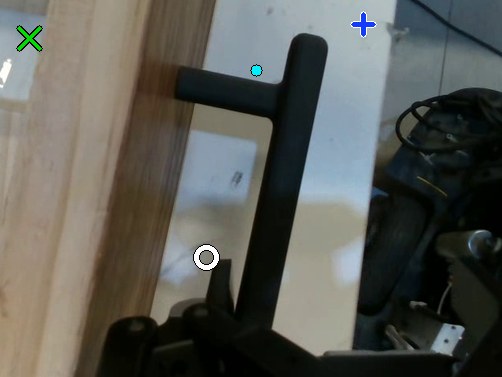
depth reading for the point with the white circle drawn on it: 25 centimeters
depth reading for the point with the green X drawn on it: 26 centimeters
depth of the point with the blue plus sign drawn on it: 26 centimeters
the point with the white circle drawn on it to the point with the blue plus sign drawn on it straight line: 15 centimeters
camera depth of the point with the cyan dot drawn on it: 26 centimeters
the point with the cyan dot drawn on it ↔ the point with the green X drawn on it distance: 12 centimeters
